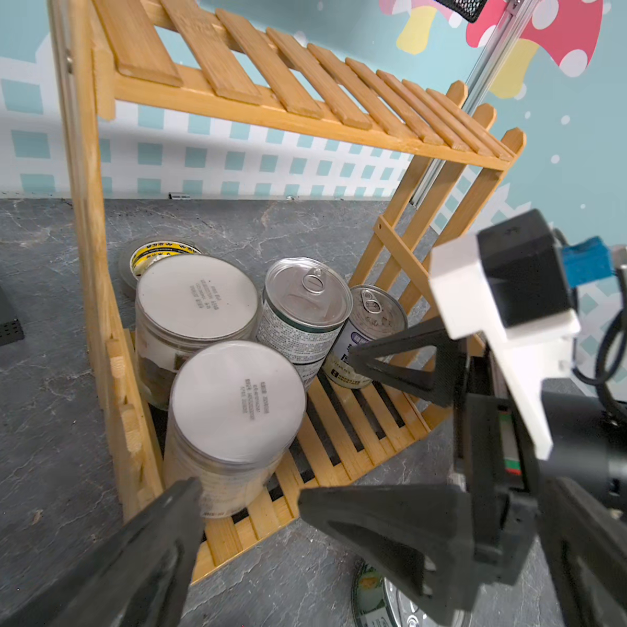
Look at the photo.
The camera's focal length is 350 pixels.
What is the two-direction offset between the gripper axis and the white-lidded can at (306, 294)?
left by 4.9 cm and down by 3.7 cm
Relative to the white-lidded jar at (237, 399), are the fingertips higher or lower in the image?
lower
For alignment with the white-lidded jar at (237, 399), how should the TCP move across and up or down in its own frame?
left by 8.2 cm and down by 6.4 cm
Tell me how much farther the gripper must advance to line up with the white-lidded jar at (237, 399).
about 11.2 cm
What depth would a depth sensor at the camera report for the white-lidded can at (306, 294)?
about 29.1 cm
